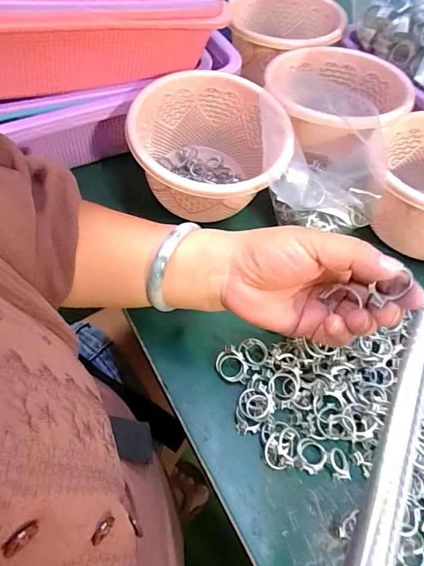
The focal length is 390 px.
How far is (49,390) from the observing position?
0.179 metres

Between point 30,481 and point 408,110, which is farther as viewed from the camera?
point 408,110

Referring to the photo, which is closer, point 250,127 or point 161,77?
point 161,77

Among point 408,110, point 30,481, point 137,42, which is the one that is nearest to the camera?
point 30,481

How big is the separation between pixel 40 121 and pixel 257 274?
25.9 centimetres

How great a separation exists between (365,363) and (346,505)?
105 mm

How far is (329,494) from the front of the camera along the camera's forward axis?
286 mm

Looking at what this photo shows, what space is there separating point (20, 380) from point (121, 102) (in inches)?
11.71

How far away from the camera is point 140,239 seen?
0.277m

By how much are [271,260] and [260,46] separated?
14.07 inches

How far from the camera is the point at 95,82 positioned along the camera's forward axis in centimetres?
37.1

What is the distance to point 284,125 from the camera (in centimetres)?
35.5

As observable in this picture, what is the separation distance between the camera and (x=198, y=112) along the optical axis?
1.373 feet

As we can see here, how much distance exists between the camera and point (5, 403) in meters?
0.152

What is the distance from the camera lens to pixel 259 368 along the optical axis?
1.075ft

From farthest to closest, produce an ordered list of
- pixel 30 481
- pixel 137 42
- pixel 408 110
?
pixel 408 110 → pixel 137 42 → pixel 30 481

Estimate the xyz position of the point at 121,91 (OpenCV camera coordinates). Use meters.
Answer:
(-0.091, -0.188, 0.376)

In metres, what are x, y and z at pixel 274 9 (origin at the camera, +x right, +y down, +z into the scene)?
(0.082, -0.380, 0.548)

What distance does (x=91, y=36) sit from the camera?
32.2 cm

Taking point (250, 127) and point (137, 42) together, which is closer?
point (137, 42)

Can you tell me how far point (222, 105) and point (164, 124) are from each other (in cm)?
6.4

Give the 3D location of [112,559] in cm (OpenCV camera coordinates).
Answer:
(-4.6, 12.4, 17.7)

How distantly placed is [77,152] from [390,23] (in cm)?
37.3
